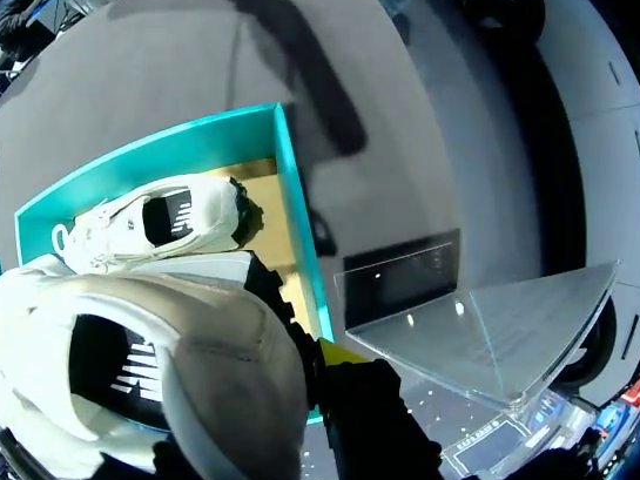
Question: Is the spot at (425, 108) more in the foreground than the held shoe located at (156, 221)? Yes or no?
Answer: No

